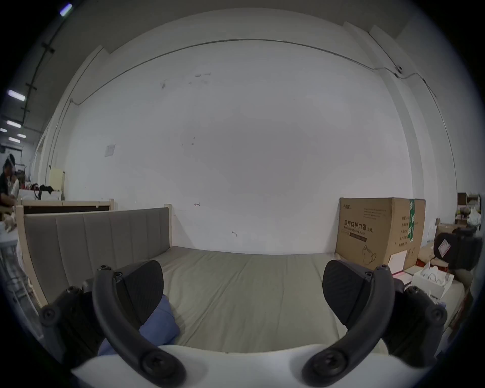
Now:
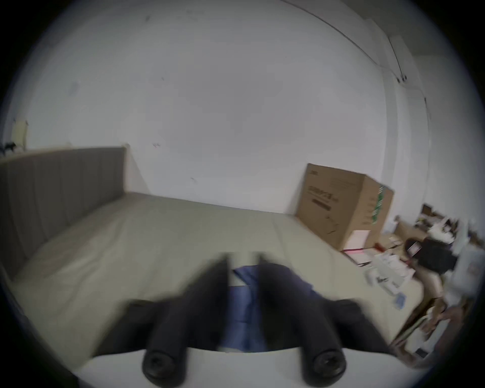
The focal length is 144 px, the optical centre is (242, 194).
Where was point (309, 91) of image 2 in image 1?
[324, 126]
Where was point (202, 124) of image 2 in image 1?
[235, 182]
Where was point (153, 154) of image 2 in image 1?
[194, 213]
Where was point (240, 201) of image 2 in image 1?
[280, 247]
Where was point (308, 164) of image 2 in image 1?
[340, 199]
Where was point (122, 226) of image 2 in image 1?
[172, 279]
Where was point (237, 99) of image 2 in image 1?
[261, 153]
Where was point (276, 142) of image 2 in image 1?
[305, 186]
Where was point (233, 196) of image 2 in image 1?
[273, 244]
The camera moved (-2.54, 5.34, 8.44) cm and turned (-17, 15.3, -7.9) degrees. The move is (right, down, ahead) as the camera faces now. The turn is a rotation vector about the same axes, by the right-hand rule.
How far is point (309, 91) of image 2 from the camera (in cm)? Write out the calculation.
Match in image 1: (324, 126)
Lens distortion: too large to triangulate
Depth by eye ≈ 101.1 cm
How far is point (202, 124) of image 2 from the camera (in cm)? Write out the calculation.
Match in image 1: (235, 182)
Lens distortion: too large to triangulate
Depth by eye ≈ 96.4 cm
